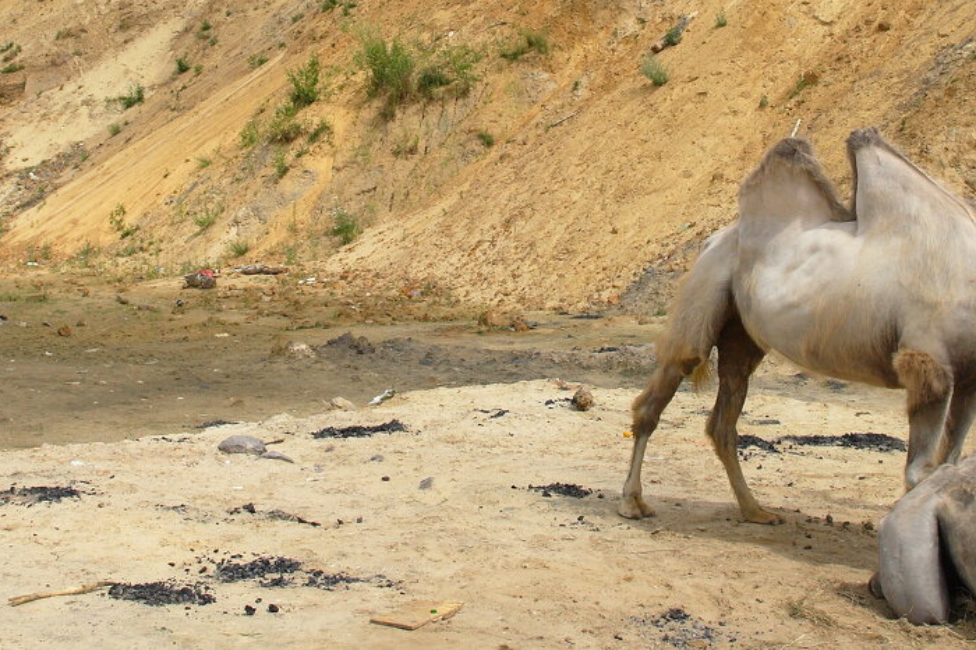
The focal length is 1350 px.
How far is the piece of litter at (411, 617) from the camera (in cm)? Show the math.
Edges: (371, 622), (462, 602)
Physical size ≈ 34.9 cm
Apparent size = sqrt((462 - 371)^2 + (622 - 602)^2) = 93 px
Distance = focal length * physical size / apparent size = 1350 * 34.9 / 93 = 506.6 cm
